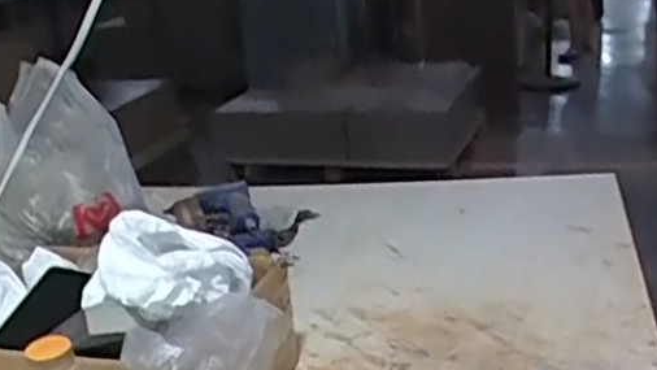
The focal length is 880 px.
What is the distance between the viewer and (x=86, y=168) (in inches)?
46.06

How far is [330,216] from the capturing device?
137.1 centimetres

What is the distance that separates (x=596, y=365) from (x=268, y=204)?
676mm

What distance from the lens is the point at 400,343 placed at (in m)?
0.970

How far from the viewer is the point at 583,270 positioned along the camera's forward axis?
1061mm

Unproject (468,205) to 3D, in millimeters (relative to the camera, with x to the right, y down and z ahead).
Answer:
(211, 32, 1344)

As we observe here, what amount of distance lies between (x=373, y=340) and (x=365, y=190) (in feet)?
1.337

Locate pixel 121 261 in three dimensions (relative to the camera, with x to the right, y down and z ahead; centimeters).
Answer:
(-19.8, 7.3, 83.2)

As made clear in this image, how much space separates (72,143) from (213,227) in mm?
257

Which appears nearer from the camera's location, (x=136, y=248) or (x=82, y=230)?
(x=136, y=248)

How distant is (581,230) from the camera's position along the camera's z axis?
1.191m

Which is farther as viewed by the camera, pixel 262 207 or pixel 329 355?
pixel 262 207

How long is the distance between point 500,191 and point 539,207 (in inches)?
3.35

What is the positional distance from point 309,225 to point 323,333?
37.9cm

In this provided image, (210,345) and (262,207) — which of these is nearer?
(210,345)

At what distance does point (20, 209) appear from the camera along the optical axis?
1.106 meters

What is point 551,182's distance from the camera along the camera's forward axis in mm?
1309

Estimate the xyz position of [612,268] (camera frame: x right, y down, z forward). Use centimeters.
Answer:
(34.1, 10.0, 107.6)

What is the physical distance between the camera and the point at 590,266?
42.13 inches

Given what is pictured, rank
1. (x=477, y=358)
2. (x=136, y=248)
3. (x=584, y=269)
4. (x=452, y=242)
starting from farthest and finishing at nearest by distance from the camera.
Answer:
(x=452, y=242), (x=584, y=269), (x=477, y=358), (x=136, y=248)

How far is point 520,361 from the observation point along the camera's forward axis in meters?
0.910

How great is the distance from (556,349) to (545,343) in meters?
0.019

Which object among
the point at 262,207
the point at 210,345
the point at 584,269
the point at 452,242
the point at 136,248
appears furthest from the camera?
the point at 262,207
